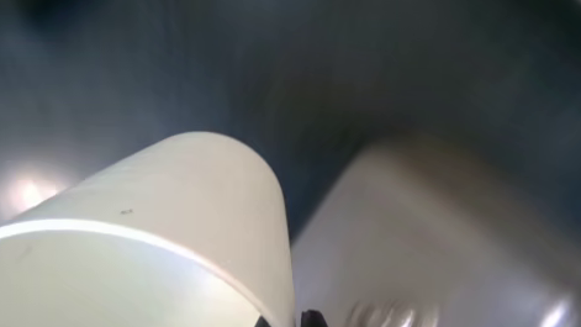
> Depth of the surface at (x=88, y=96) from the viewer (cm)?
30.7 centimetres
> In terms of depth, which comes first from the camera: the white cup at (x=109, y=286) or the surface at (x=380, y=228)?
the white cup at (x=109, y=286)
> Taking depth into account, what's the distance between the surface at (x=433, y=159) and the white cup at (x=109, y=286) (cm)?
29.1 centimetres
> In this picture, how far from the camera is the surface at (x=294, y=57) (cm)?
32.5 centimetres
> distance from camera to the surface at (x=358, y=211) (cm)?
33.4 centimetres
